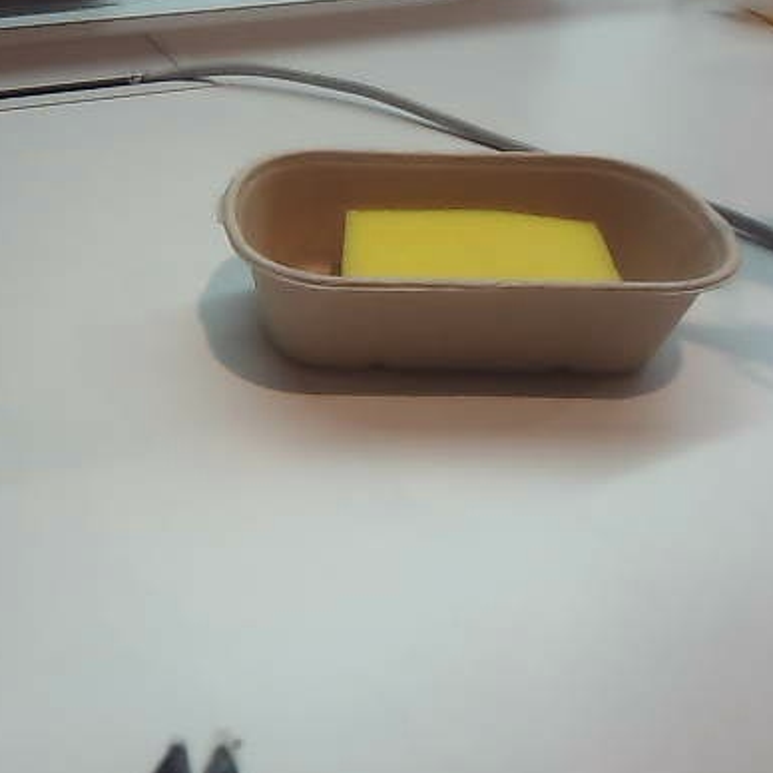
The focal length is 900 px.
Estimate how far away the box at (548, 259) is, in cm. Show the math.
True size ≈ 17.2 cm
Endpoints: (239, 256), (737, 262)
Apparent size = √((737 - 239)² + (262 - 256)²) = 498 px
Distance from the camera = focal length · true size / apparent size = 900 · 17.2 / 498 = 31.1 cm
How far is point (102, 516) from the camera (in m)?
0.28
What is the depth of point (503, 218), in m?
0.37
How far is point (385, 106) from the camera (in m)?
0.55
